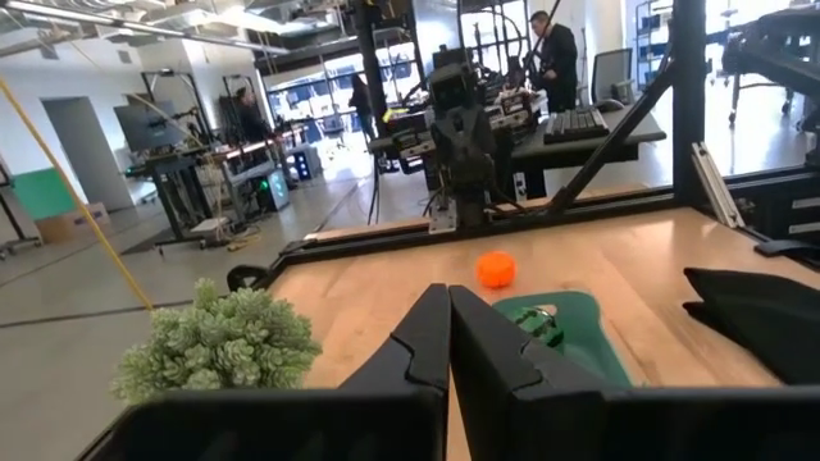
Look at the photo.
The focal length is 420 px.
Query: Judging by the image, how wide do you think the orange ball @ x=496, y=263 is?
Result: 4.9 centimetres
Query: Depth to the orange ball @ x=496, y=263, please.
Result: 54.2 centimetres
